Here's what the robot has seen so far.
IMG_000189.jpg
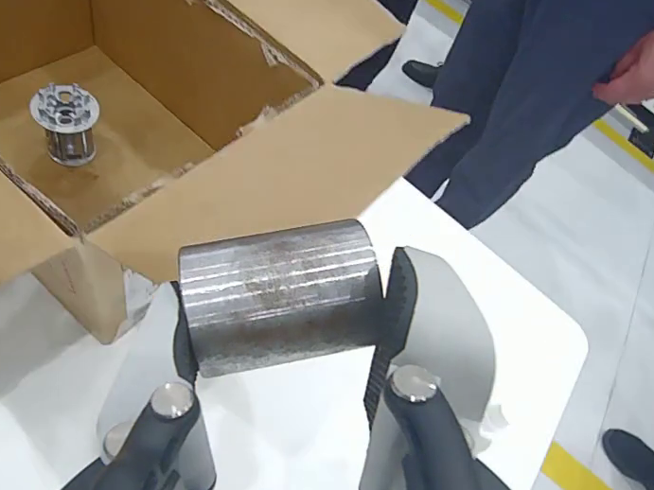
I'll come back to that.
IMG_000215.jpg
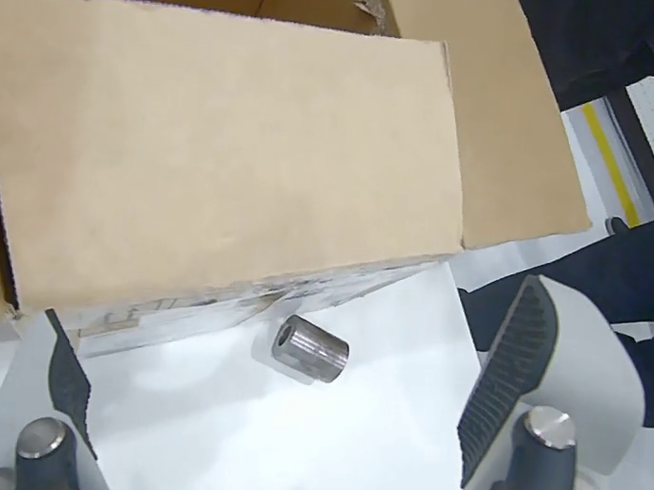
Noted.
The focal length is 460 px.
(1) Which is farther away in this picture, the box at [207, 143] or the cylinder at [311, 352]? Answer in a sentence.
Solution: The more distant is the cylinder.
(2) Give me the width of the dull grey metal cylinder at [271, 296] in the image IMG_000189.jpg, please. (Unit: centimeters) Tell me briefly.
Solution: Somewhere near 3.4 cm.
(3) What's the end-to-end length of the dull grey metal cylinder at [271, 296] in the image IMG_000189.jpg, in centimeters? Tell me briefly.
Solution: close to 5.0 cm
